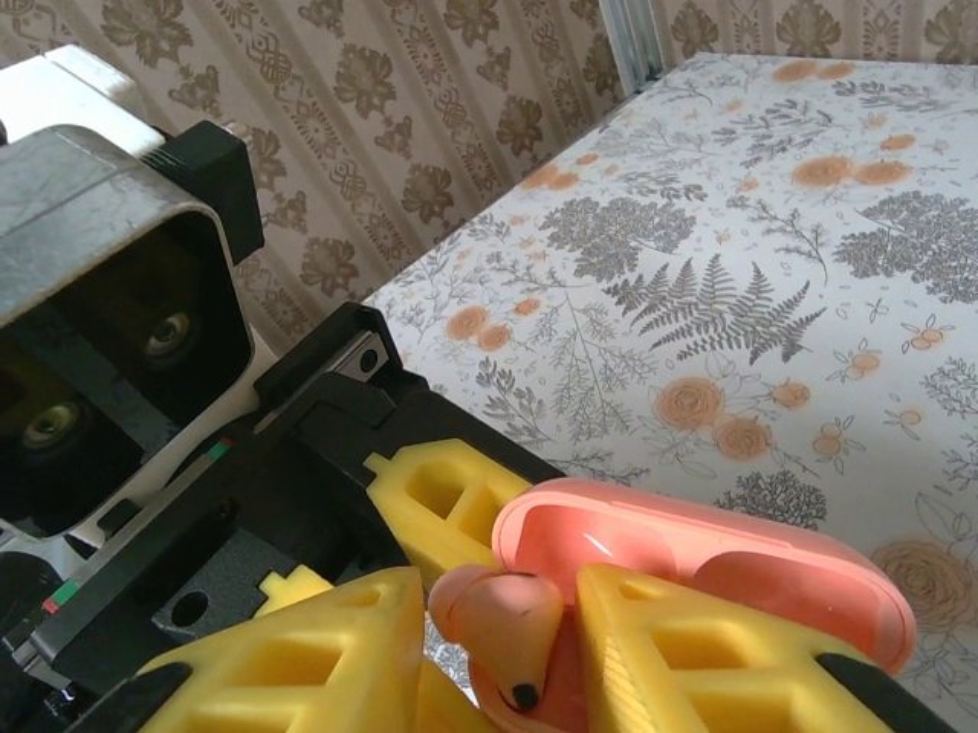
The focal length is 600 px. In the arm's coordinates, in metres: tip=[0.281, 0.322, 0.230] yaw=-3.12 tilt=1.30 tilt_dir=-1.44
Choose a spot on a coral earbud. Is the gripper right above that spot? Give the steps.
Coral earbud: at (514, 611)
Where the gripper would land: (501, 593)
Gap right in the image ≈ 0.004 m
Gap up in the image ≈ -0.005 m
Image right, in the arm's axes = (cos(yaw), sin(yaw)) = (cos(-3.12), sin(-3.12)) = (-1.000, -0.022)
Image up, in the arm's axes = (-sin(yaw), cos(yaw)) = (0.022, -1.000)
Move = gap right · image right + gap up · image up = 0.004 · (-1.000, -0.022) + (-0.005) · (0.022, -1.000) = (-0.004, 0.005) m
New position = tip + move = (0.281, 0.322) + (-0.004, 0.005) = (0.277, 0.327) m
Length of the move = √((-0.004)² + 0.005²) = 0.006 m
Lined up (within 0.02 m)? 0.006 < 0.02, so yes
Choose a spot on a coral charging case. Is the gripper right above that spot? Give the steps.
Coral charging case: at (718, 558)
Where the gripper would land: (501, 593)
Gap right in the image ≈ 0.034 m
Gap up in the image ≈ -0.001 m
Image right, in the arm's axes = (cos(yaw), sin(yaw)) = (cos(-3.12), sin(-3.12)) = (-1.000, -0.022)
Image up, in the arm's axes = (-sin(yaw), cos(yaw)) = (0.022, -1.000)
Move = gap right · image right + gap up · image up = 0.034 · (-1.000, -0.022) + (-0.001) · (0.022, -1.000) = (-0.034, 0.000) m
New position = tip + move = (0.281, 0.322) + (-0.034, 0.000) = (0.247, 0.322) m
Length of the move = √((-0.034)² + 0.000²) = 0.034 m
Lined up (within 0.02 m)? 0.034 ≥ 0.02, so no
